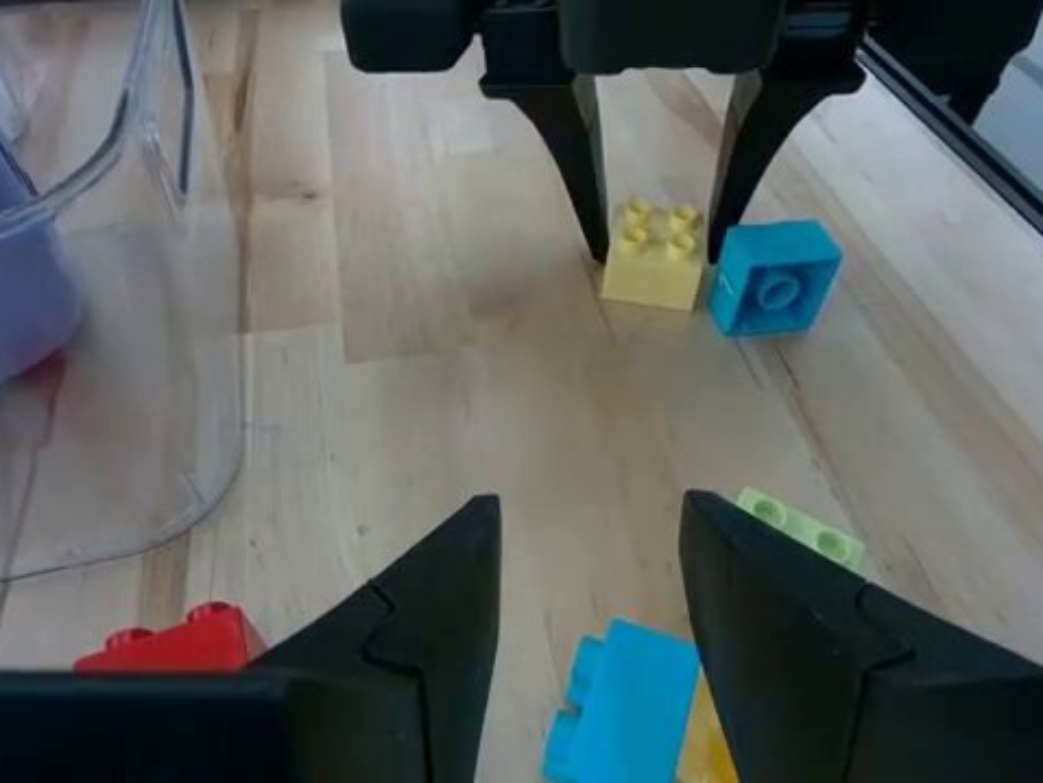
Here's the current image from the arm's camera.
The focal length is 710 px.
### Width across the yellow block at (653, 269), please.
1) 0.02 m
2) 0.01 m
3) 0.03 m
3

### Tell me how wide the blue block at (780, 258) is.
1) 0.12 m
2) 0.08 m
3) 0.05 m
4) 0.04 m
4

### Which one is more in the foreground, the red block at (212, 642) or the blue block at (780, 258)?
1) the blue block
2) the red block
2

